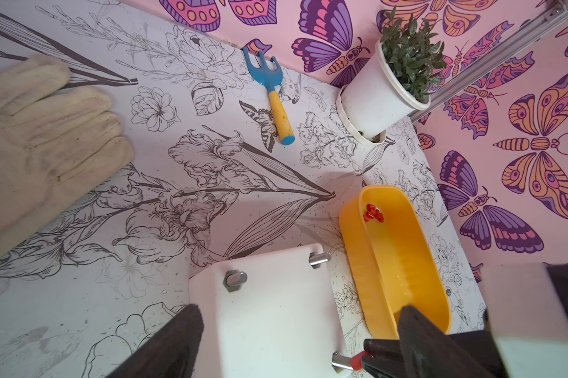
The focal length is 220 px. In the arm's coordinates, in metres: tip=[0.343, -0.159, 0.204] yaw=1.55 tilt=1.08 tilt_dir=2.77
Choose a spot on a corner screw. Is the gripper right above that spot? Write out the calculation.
Corner screw: pixel (340, 361)
Going straight down, the gripper lands at: (237, 320)
Gap right in the picture ≈ 0.090 m
Gap up in the picture ≈ -0.028 m
Picture right, in the arm's axes = (cos(yaw), sin(yaw)) = (cos(1.55), sin(1.55)) = (0.021, 1.000)
Picture up, in the arm's axes = (-sin(yaw), cos(yaw)) = (-1.000, 0.021)
Move = gap right × picture right + gap up × picture up = 0.090 × (0.021, 1.000) + (-0.028) × (-1.000, 0.021) = (0.030, 0.089) m
Target = tip + move = (0.343, -0.159) + (0.030, 0.089) = (0.373, -0.070) m
Distance to move = √(0.030² + 0.089²) = 0.094 m
Lined up (within 0.02 m)? 0.094 ≥ 0.02, so no
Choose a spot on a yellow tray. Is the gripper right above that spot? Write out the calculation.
Yellow tray: pixel (352, 238)
Going straight down, the gripper lands at: (237, 320)
Gap right in the picture ≈ 0.204 m
Gap up in the picture ≈ 0.113 m
Picture right, in the arm's axes = (cos(yaw), sin(yaw)) = (cos(1.55), sin(1.55)) = (0.021, 1.000)
Picture up, in the arm's axes = (-sin(yaw), cos(yaw)) = (-1.000, 0.021)
Move = gap right × picture right + gap up × picture up = 0.204 × (0.021, 1.000) + 0.113 × (-1.000, 0.021) = (-0.109, 0.206) m
Target = tip + move = (0.343, -0.159) + (-0.109, 0.206) = (0.234, 0.047) m
Distance to move = √((-0.109)² + 0.206²) = 0.233 m
Lined up (within 0.02 m)? 0.233 ≥ 0.02, so no
